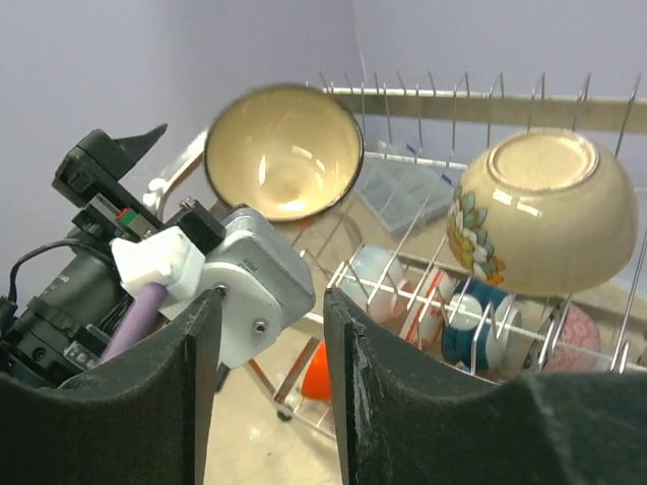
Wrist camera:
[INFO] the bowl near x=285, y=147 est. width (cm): 13
